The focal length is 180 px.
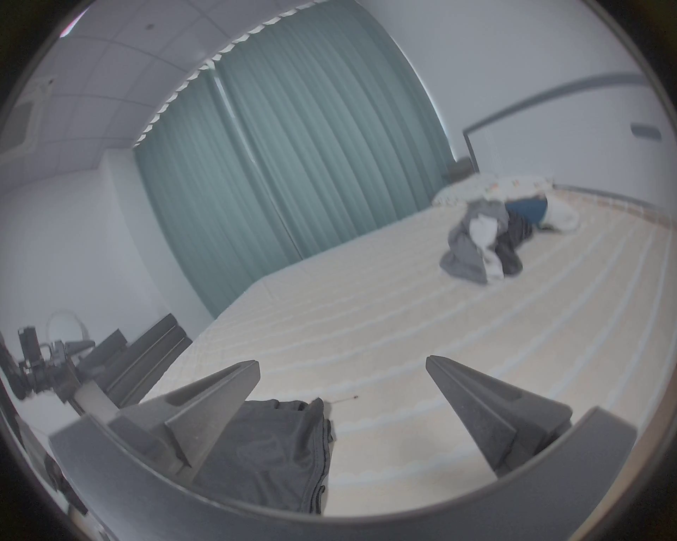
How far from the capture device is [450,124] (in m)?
1.085

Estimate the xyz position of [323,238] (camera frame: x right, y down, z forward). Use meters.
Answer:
(-0.138, -0.304, 1.689)

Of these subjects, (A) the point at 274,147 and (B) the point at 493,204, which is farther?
(A) the point at 274,147

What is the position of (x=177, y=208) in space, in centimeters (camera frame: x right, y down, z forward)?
(-189.1, -73.6, 165.3)

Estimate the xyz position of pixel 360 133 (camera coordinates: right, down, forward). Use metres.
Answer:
(0.190, -1.156, 1.315)

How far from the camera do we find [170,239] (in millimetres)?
1801

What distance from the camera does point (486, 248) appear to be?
1.089ft

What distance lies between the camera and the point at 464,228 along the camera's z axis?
0.418 meters

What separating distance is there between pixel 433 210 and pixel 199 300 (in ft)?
9.100

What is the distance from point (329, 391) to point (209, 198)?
210.8cm

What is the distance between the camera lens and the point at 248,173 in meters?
1.494

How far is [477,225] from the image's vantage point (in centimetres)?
36.7

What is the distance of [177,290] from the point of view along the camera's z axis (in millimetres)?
1812

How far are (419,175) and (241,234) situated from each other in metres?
1.803

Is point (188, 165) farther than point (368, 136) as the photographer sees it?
Yes

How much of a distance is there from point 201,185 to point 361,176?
165.1cm

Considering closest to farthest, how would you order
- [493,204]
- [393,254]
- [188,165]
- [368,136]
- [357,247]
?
[493,204]
[393,254]
[357,247]
[368,136]
[188,165]

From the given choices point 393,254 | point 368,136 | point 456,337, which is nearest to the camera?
point 456,337

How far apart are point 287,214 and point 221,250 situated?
2.908ft

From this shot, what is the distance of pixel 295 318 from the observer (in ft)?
1.952

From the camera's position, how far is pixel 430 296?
0.399 metres
